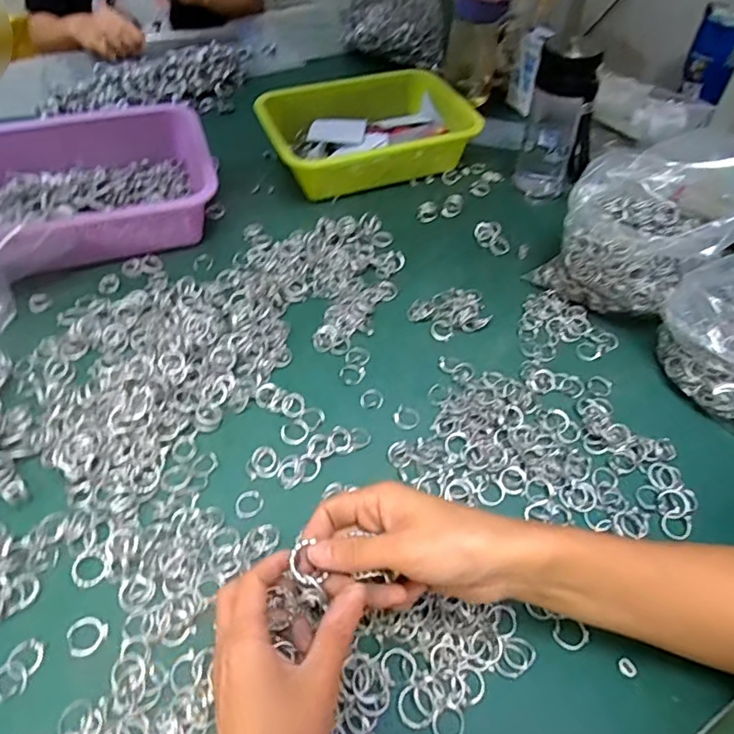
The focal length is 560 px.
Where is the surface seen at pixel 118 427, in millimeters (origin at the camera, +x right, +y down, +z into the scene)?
(-205, 50, 466)

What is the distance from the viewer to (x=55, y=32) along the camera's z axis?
0.979m

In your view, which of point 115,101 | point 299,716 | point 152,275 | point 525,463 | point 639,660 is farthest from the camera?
point 115,101

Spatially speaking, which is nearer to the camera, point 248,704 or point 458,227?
point 248,704

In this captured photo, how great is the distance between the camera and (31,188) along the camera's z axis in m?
0.645

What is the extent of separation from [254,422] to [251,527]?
0.319ft

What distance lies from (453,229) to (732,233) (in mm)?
299

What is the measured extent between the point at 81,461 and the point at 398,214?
0.451 meters

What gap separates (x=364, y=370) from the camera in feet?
1.765

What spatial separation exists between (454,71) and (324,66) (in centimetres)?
26.0

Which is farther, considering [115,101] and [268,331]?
[115,101]

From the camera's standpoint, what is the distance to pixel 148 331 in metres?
0.556

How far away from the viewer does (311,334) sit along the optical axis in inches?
22.10

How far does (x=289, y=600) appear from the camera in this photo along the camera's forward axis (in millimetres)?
322

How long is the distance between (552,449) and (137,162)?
2.021 ft

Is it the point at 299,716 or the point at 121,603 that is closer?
the point at 299,716

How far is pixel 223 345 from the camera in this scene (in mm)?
541

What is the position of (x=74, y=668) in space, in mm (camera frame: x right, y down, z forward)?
(-194, 199, 377)

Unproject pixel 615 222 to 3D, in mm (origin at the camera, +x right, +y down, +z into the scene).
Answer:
(243, -142, 535)

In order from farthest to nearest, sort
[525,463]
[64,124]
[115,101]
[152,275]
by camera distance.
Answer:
[115,101]
[64,124]
[152,275]
[525,463]

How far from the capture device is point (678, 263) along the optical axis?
1.736 feet

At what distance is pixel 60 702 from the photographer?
365 mm

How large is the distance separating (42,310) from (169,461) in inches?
9.76
